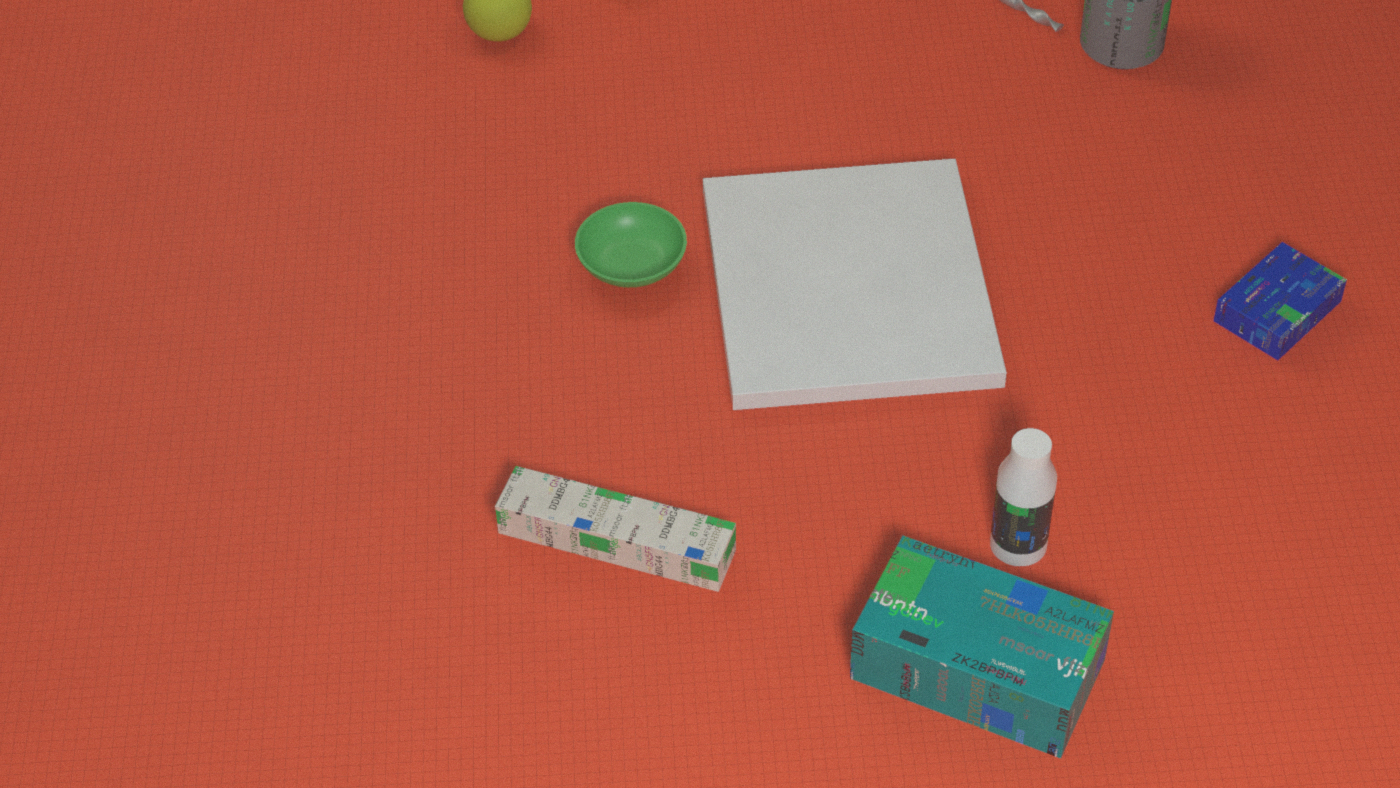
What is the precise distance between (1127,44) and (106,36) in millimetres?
975

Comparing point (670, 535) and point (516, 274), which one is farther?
point (516, 274)

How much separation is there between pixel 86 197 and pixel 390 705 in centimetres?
64.0

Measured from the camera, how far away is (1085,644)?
70.64 inches

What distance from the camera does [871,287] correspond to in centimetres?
209.6

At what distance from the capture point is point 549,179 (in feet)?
7.283

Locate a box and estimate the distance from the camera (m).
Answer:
[616,528], 1.909 m

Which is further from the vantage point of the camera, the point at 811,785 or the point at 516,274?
the point at 516,274

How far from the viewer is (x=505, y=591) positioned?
191.6cm

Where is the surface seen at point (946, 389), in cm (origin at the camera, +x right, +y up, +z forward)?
(20.6, 0.4, 204.0)

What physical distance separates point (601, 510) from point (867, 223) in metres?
0.400

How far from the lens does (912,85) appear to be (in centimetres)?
229.5

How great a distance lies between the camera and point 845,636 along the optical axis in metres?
1.882

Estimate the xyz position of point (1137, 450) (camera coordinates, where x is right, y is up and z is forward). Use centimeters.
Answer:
(35.8, -4.6, 199.9)

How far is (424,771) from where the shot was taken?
1.808 meters

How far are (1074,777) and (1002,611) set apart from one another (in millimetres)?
132

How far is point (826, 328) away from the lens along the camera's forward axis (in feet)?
6.777
